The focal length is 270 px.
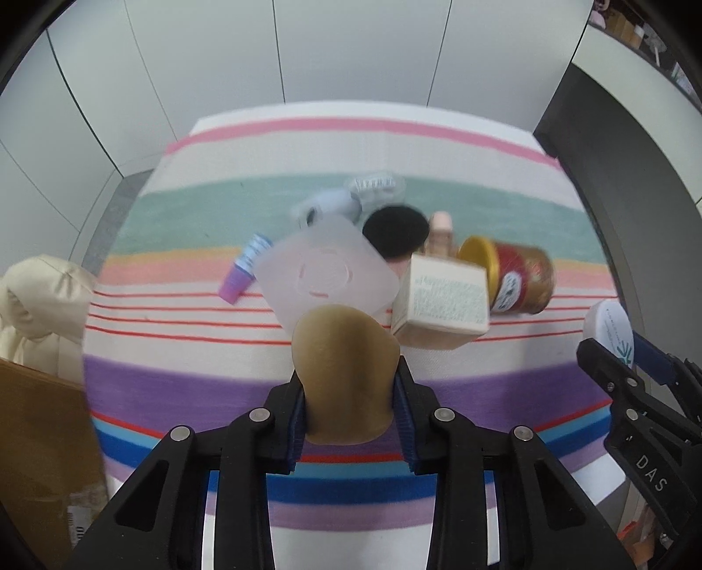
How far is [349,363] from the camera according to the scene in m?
0.101

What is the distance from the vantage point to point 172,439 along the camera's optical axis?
0.060m

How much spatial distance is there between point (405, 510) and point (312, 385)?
0.133 metres

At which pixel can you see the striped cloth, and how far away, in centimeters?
[176,373], 16.8 centimeters

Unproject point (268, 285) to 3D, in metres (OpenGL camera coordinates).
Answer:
(-0.057, 0.008, -0.183)

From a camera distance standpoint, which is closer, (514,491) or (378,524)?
(514,491)

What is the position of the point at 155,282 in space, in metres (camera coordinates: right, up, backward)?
(-0.171, 0.012, -0.194)

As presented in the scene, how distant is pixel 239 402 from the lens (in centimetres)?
16.4

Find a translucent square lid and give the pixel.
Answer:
(327, 272)

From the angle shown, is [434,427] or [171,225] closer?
[434,427]

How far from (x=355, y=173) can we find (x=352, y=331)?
0.189 meters

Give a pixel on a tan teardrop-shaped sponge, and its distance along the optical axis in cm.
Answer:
(345,364), 10.0 cm

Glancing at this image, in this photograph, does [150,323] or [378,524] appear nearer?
[378,524]

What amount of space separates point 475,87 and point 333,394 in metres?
0.923

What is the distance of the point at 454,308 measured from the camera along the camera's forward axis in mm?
142

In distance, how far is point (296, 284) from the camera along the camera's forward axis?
18.1 cm

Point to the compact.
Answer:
(612, 327)

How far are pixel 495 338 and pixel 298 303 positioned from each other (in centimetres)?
15.0

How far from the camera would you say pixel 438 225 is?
0.203 meters

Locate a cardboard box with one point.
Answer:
[40,439]

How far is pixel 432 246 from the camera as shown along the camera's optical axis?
19.6cm

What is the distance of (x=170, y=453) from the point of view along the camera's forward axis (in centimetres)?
5.5
